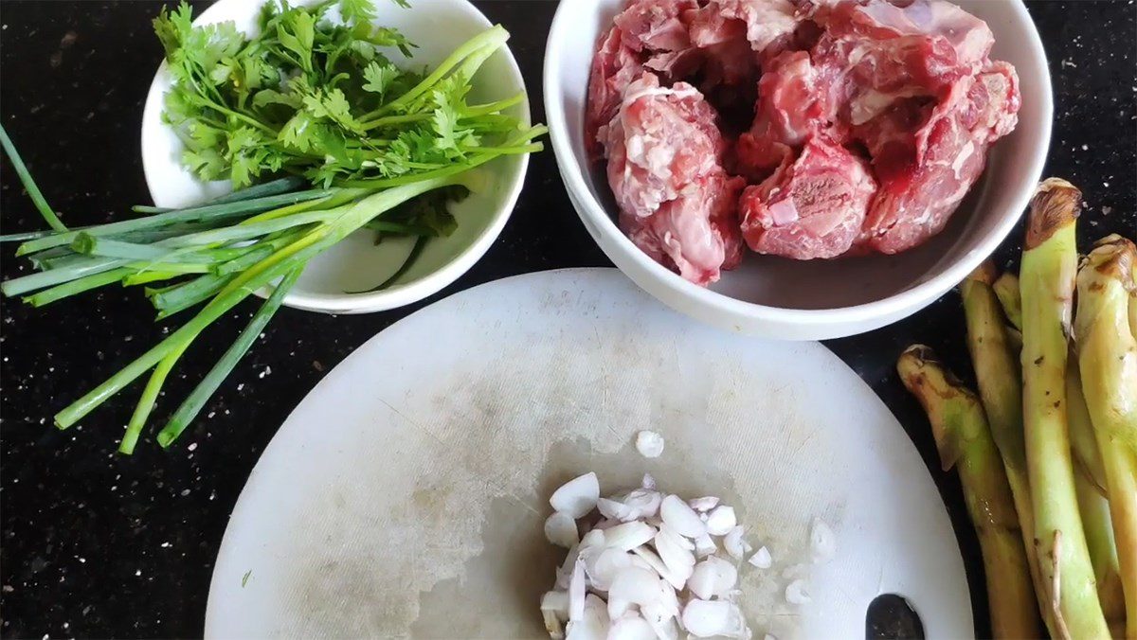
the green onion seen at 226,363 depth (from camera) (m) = 0.495
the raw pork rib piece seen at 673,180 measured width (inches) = 1.7
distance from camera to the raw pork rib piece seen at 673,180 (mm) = 476
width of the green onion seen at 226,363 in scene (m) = 0.007
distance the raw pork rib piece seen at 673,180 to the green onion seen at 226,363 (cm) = 19.5
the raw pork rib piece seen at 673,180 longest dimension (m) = 0.085
